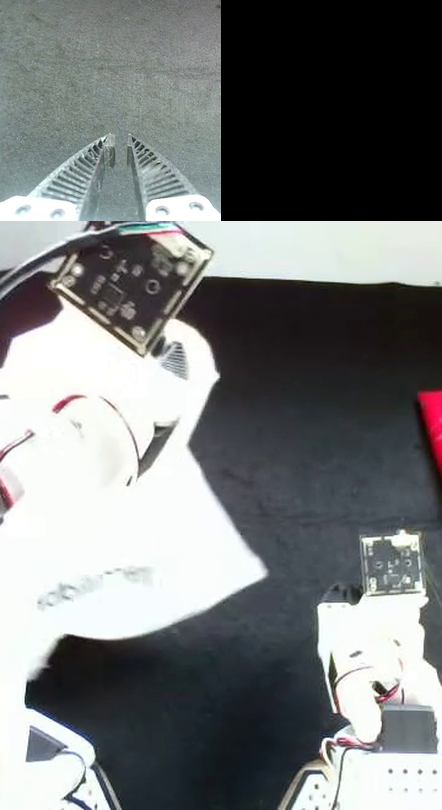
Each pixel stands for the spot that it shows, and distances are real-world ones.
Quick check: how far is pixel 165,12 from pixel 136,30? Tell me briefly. Estimated: 4.0cm.
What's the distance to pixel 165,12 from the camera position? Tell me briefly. Its depth is about 22.1cm.
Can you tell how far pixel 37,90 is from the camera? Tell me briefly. Depth: 19.0cm.
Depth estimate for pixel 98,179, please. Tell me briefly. The camera is 10.7cm from pixel 98,179.
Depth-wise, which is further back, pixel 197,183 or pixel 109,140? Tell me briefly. The farther one is pixel 197,183.
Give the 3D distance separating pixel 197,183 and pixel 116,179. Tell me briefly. About 6.1cm apart.
